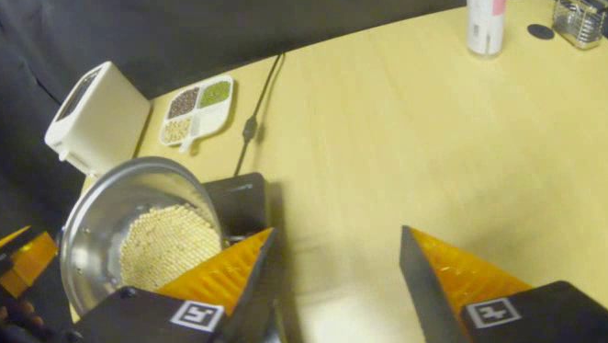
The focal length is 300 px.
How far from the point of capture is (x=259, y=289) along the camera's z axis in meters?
0.110

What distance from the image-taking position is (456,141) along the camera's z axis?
338 mm

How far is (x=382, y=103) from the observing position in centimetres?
41.2

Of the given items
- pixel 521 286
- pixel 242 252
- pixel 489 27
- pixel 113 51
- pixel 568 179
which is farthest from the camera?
pixel 113 51

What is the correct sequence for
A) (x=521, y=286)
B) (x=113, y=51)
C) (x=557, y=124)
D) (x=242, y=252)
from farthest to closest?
(x=113, y=51), (x=557, y=124), (x=242, y=252), (x=521, y=286)

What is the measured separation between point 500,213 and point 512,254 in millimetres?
56

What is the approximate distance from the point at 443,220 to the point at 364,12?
0.453 m

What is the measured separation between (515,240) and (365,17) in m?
0.510

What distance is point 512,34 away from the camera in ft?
1.274

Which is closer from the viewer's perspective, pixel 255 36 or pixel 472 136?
pixel 472 136

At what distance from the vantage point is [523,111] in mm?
317

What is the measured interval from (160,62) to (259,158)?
32.7 cm

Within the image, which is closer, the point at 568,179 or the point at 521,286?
the point at 521,286

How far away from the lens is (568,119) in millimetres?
280

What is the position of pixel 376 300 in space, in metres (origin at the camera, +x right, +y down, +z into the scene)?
(0.069, 0.158, 0.278)

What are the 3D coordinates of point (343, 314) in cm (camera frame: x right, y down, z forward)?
(3.6, 17.8, 28.1)

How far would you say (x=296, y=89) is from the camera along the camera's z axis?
491 mm

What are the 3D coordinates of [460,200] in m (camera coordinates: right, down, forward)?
(0.174, 0.044, 0.299)

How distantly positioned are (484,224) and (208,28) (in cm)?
55.2

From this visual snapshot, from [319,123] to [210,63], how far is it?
0.945 feet

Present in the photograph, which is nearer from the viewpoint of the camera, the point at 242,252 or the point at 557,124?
the point at 242,252

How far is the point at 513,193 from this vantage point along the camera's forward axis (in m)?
0.275

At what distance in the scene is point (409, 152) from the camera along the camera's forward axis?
14.02 inches
